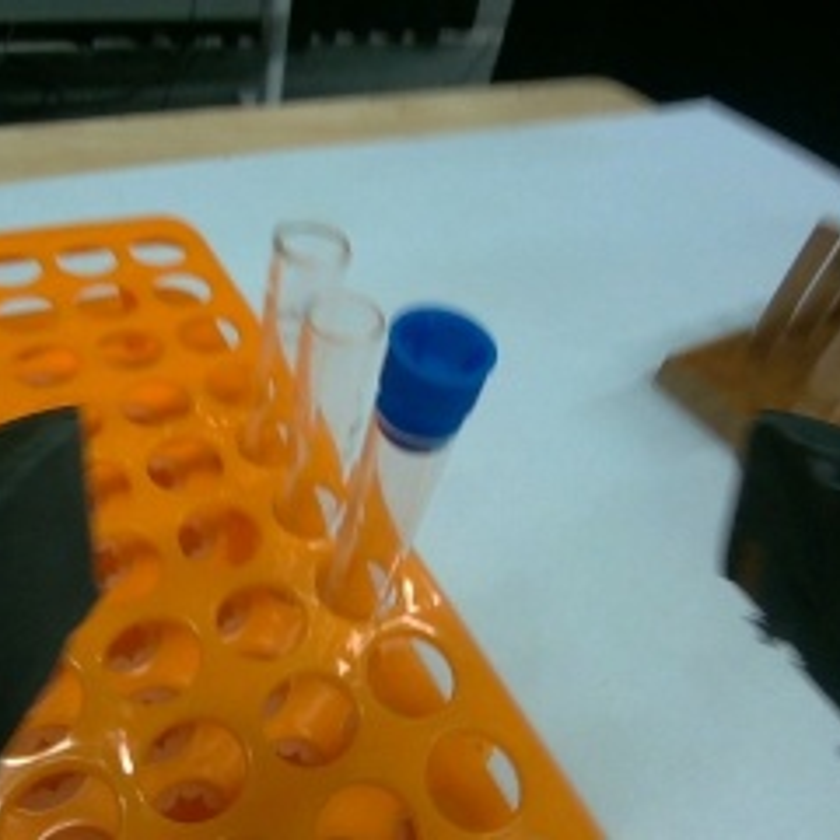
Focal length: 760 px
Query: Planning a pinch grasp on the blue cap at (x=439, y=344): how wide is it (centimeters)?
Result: Approximately 1.5 centimeters.
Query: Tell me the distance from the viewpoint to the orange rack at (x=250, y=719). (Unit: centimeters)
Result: It's roughly 13.8 centimeters from the lens.
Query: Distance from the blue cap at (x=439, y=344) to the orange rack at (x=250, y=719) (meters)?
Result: Somewhere around 0.077 meters.
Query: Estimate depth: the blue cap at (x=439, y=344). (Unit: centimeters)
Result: The depth is 11.4 centimeters.
